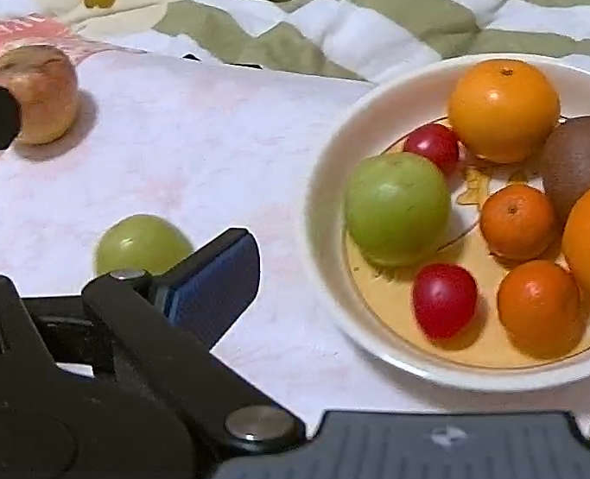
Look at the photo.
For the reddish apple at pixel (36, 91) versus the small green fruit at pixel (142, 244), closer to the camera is the small green fruit.
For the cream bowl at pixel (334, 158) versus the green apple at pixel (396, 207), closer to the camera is the green apple.
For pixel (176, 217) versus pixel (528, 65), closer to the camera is pixel (528, 65).
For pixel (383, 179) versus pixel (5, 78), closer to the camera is pixel (383, 179).
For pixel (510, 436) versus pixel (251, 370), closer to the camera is pixel (510, 436).
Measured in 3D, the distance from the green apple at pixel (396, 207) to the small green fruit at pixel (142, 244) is 121 mm.
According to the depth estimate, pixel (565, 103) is 331 mm from the camera.
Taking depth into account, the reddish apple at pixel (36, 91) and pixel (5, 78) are 25 mm apart.
